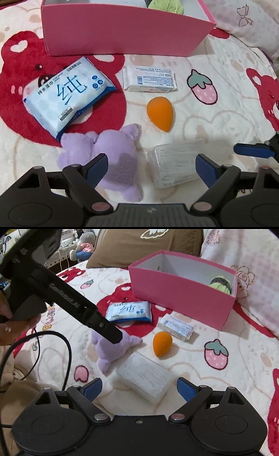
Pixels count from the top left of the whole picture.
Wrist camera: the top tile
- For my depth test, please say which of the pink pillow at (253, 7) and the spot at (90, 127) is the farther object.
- For the pink pillow at (253, 7) versus the spot at (90, 127), the deeper object is the pink pillow at (253, 7).
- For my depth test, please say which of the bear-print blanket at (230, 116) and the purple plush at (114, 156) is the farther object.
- For the bear-print blanket at (230, 116) versus the purple plush at (114, 156), the deeper object is the bear-print blanket.
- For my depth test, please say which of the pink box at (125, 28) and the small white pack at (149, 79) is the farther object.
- For the pink box at (125, 28) versus the small white pack at (149, 79), the deeper object is the small white pack.
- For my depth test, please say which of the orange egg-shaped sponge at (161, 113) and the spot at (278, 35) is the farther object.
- For the orange egg-shaped sponge at (161, 113) versus the spot at (278, 35), the deeper object is the spot at (278, 35).
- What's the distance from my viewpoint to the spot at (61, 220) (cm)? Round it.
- From where the picture was taken, the spot at (61, 220) is about 5 centimeters away.
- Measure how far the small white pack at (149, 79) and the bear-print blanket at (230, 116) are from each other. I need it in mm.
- The vector from the small white pack at (149, 79) to the bear-print blanket at (230, 116) has a length of 181 millimeters.
